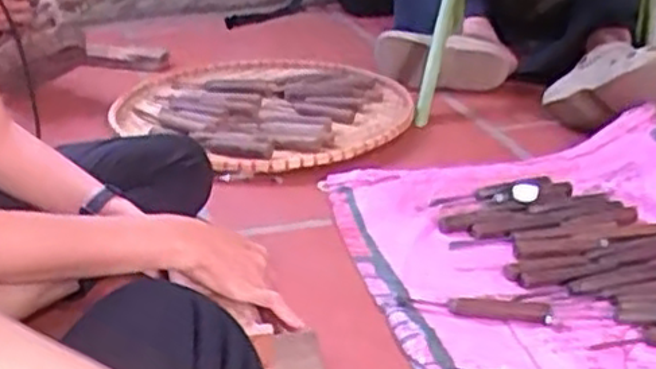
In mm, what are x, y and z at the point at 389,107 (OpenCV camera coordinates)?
(97, -123, 1396)

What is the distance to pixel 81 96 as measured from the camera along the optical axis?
1437 mm

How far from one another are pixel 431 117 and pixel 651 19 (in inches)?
15.88

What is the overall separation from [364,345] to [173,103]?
2.249ft

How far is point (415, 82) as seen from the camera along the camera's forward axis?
1.402 meters

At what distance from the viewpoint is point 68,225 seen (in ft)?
2.419

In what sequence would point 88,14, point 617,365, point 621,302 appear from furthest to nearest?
point 88,14, point 621,302, point 617,365

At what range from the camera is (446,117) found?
138.8 cm

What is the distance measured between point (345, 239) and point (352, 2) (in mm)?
854

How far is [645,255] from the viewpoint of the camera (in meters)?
1.019

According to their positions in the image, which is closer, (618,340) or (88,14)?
(618,340)

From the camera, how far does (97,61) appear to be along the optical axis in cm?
154.3

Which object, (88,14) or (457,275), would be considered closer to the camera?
(457,275)

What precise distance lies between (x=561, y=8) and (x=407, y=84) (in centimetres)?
33.0

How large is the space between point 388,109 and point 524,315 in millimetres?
555

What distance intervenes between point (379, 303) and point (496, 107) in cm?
58.8

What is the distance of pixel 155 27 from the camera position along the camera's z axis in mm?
1804

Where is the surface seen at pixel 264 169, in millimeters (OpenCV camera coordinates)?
(-88, -21, 1188)

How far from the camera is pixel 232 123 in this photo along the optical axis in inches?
54.11

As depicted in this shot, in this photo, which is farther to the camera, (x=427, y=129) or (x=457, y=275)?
(x=427, y=129)

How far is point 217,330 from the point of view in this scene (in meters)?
0.447

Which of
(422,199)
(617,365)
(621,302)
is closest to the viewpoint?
(617,365)

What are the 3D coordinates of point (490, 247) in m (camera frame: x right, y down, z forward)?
(0.192, 0.075, 1.045)
